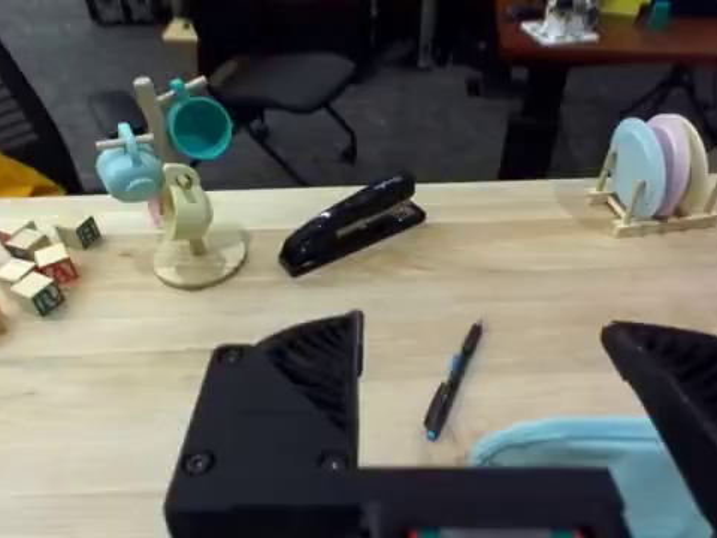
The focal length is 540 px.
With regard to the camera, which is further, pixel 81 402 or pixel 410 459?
pixel 81 402

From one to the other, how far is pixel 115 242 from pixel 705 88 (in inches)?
110.57

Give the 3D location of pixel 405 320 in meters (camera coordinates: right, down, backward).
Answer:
(0.047, 0.051, -0.539)

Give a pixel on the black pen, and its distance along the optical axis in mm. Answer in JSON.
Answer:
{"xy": [454, 380], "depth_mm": 478}

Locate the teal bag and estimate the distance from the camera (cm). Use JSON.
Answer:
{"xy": [565, 447], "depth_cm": 35.3}

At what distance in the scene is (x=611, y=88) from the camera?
262.0 centimetres

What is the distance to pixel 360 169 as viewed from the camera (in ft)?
7.134

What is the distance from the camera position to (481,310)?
0.545 meters

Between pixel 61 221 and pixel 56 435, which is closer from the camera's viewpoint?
pixel 56 435

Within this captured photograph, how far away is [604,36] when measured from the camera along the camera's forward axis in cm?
126.9

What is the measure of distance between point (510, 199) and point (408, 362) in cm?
28.3

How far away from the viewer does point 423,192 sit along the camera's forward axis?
0.696 metres

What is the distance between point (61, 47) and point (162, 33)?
58.9 cm

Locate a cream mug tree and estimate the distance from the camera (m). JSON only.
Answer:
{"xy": [182, 195], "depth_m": 0.510}

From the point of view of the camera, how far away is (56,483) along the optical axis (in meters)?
0.431

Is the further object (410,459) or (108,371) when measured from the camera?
(108,371)

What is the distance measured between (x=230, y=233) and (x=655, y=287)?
0.467 meters

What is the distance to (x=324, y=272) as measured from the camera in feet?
1.949

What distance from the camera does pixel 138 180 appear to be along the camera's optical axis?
50.8 centimetres

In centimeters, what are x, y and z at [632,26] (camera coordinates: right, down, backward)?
(65.7, -58.2, -130.3)
